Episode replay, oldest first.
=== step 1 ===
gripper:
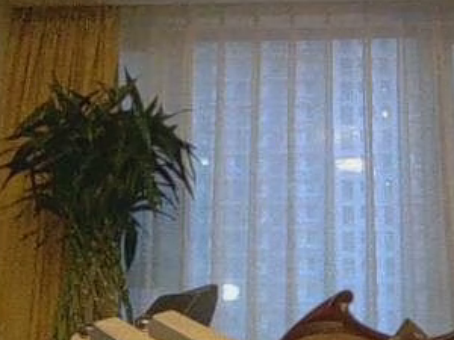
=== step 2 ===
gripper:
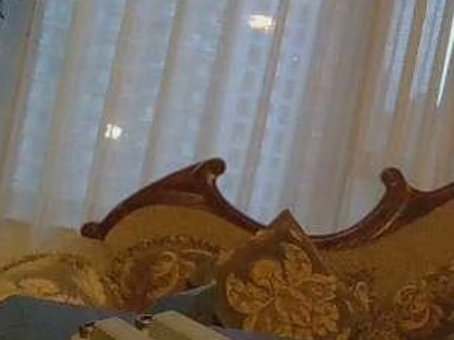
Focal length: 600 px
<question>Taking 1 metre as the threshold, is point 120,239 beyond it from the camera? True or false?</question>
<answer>True.</answer>
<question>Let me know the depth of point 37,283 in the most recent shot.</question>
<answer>Roughly 1.35 metres.</answer>
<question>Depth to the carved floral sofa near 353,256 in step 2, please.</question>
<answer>Estimated at 1.79 metres.</answer>
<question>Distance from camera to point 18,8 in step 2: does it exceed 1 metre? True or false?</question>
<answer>True.</answer>
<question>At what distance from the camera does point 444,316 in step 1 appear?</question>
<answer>Point 444,316 in step 1 sits about 2.80 metres away.</answer>
